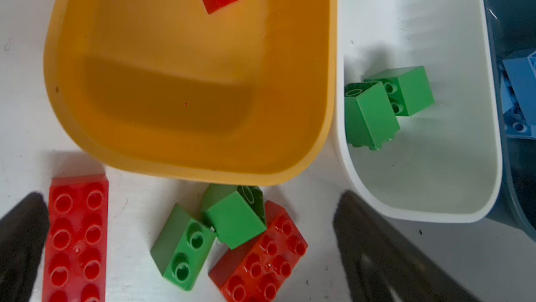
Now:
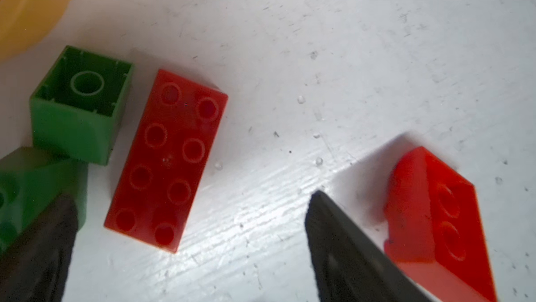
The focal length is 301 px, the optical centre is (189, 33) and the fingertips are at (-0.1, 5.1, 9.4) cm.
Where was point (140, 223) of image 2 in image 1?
[244, 300]
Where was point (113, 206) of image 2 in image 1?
[234, 280]
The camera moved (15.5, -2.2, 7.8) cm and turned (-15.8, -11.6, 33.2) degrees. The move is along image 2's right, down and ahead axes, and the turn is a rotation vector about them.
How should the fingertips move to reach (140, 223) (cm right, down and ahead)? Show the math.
Match in image 1: (244, 300)
Lens distortion: small
With the camera's turn undone = (244, 300) rotated by (15.8, 11.6, -33.2) degrees = (402, 119)
Disparity in x = 402 − 140 = 262 px
Pixels from centre = 402 − 189 = 213 px
Depth = (focal length × move right − pixels from centre × move ahead) ÷ disparity = (301 × 15.5 − 213 × 7.8) ÷ 262 = (4665.5 − 1661.4) ÷ 262 = 3004.1 ÷ 262 = 11.5 cm
Right of the camera ≈ -1.9 cm
Down from the camera ≈ 6.8 cm
Offset = (right, down, depth) − fingertips = (-1.9, 6.8, 11.5) − (-0.1, 5.1, 9.4) = (-1.8, 1.7, 2.1) cm
Between the fingers? no
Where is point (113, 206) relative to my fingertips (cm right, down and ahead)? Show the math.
Match in image 1: (234, 280)
Lens distortion: small
With the camera's turn undone = (234, 280) rotated by (15.8, 11.6, -33.2) degrees = (385, 109)
Disparity in x = 385 − 113 = 272 px
Pixels from centre = 385 − 189 = 196 px
Depth = (focal length × move right − pixels from centre × move ahead) ÷ disparity = (301 × 15.5 − 196 × 7.8) ÷ 272 = (4665.5 − 1528.8) ÷ 272 = 3136.7 ÷ 272 = 11.5 cm
Right of the camera ≈ -2.9 cm
Down from the camera ≈ 6.2 cm
Offset = (right, down, depth) − fingertips = (-2.9, 6.2, 11.5) − (-0.1, 5.1, 9.4) = (-2.8, 1.1, 2.1) cm
Between the fingers? no
